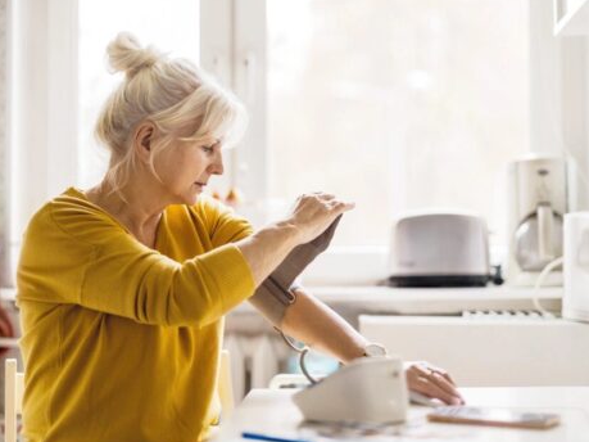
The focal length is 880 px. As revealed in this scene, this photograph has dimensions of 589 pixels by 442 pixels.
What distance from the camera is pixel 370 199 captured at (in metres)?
2.61

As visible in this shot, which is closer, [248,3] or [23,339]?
[23,339]

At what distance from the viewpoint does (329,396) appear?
106 cm

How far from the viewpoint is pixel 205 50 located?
8.47ft

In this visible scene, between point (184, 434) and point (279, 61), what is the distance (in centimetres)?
151

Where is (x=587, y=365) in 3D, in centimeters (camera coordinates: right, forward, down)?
(68, 203, 34)

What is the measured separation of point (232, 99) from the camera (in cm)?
144

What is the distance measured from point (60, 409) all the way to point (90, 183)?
4.66 feet

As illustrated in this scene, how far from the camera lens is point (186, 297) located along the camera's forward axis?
48.3 inches

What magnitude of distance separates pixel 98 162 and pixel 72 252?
4.44ft

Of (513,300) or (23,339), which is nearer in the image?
(23,339)

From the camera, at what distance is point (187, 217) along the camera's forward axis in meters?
1.55

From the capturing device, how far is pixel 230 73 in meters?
2.58

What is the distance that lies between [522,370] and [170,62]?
114cm

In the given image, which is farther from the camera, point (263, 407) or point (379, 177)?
point (379, 177)

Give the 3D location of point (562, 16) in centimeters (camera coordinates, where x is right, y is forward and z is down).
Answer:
(51, 166, -39)

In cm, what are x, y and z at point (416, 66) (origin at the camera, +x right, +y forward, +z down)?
(36, 260, -46)

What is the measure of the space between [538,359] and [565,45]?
96 centimetres

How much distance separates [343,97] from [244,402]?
151cm

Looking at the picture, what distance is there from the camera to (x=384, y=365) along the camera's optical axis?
1.03 meters

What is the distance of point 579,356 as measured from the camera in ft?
6.65
